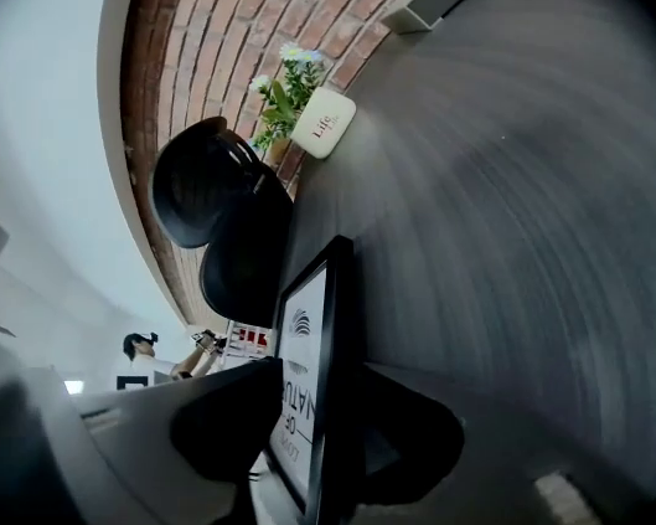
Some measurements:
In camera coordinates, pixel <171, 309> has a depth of 1686 mm.
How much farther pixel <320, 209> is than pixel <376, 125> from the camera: 72 mm.
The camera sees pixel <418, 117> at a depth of 127 mm.
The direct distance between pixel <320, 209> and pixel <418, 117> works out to 168 mm.
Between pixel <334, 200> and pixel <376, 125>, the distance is 103 mm.
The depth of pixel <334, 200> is 231 mm.
